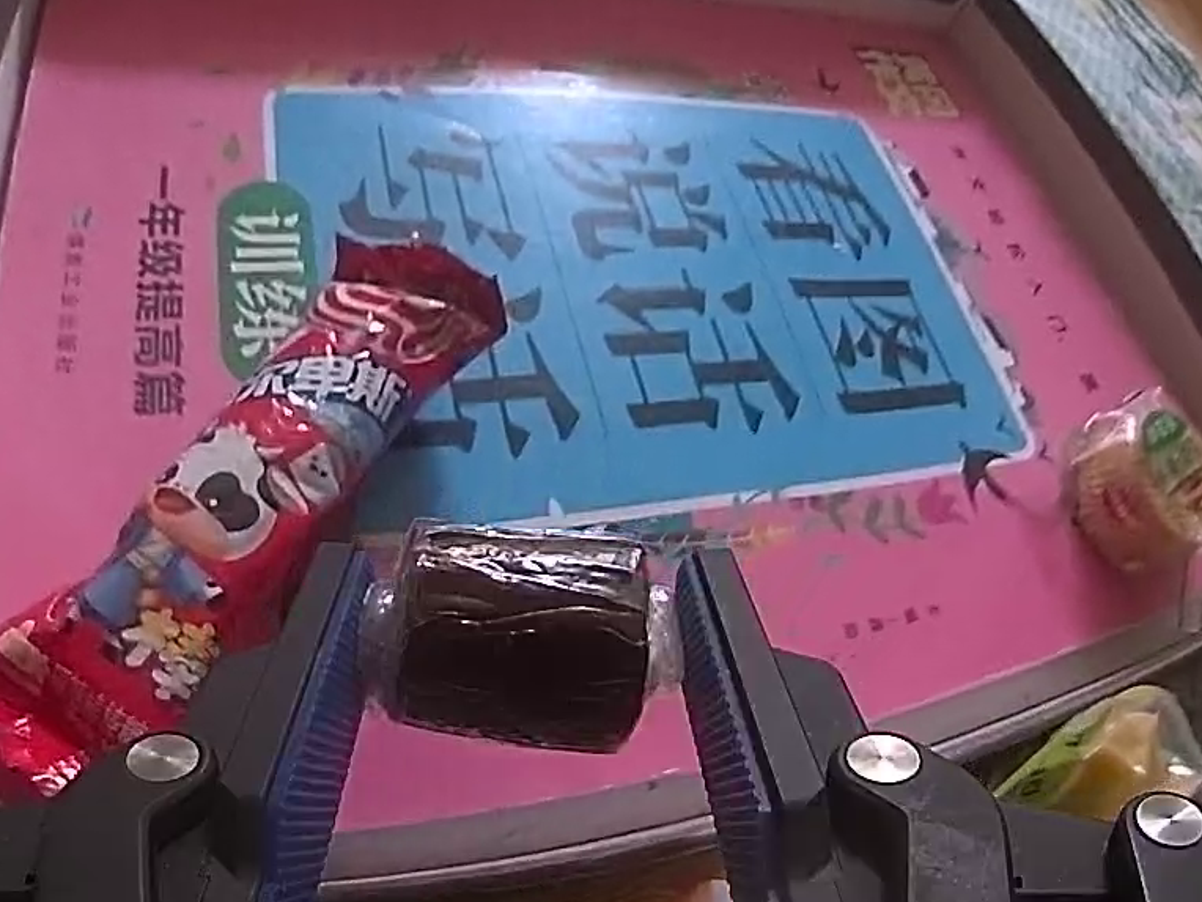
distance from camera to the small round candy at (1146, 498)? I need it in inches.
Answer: 7.0
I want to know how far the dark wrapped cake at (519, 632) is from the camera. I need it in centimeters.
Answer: 10.0
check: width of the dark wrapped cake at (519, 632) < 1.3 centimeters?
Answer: No
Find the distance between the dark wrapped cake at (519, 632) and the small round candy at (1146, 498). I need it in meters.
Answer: 0.154
